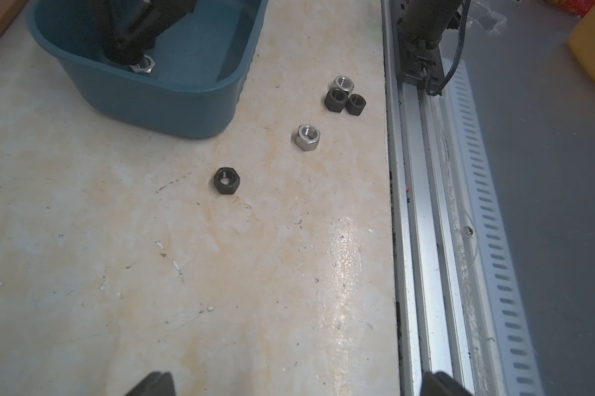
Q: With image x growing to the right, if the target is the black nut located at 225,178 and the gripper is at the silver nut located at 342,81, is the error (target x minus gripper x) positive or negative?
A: negative
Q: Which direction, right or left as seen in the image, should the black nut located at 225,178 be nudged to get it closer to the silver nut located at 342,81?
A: right
